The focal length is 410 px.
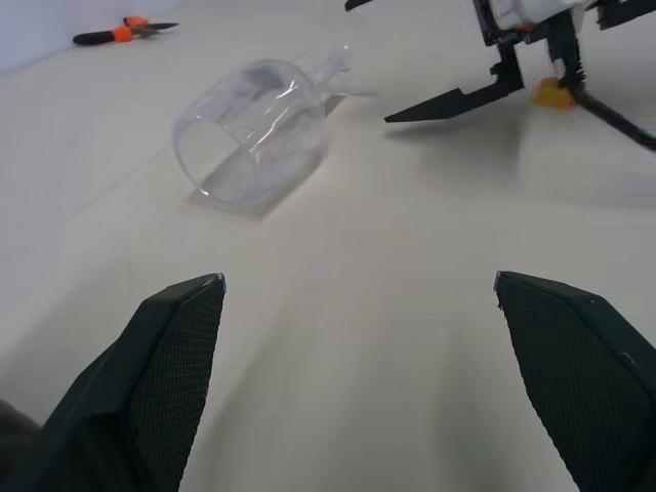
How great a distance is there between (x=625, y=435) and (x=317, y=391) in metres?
0.108

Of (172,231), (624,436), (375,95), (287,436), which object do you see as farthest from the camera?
(375,95)

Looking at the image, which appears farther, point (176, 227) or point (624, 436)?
point (176, 227)

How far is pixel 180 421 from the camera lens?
72mm

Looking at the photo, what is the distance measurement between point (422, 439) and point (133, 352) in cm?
10.1

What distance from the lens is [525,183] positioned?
0.745 feet

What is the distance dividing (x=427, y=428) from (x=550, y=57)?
0.639 feet

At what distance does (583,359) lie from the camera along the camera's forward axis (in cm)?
6.9

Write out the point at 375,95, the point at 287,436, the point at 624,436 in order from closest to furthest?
1. the point at 624,436
2. the point at 287,436
3. the point at 375,95

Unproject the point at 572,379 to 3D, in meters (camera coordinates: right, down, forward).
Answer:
(0.044, 0.024, 0.072)

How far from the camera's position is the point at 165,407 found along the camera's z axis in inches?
2.61

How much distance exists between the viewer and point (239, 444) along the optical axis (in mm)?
138

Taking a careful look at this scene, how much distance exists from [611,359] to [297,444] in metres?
0.105

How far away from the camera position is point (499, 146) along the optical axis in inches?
10.10

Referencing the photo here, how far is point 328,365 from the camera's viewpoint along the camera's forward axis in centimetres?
16.1

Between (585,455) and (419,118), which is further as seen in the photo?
(419,118)

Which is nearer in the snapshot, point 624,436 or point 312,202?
point 624,436

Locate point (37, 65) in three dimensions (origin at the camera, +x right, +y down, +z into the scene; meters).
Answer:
(-0.375, -0.238, 0.521)

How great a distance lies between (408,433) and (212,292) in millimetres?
83

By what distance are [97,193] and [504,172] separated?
0.263 meters

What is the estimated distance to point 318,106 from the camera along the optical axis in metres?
0.259

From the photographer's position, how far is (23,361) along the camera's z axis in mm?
181

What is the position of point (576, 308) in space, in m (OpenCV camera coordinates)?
(0.045, 0.011, 0.073)
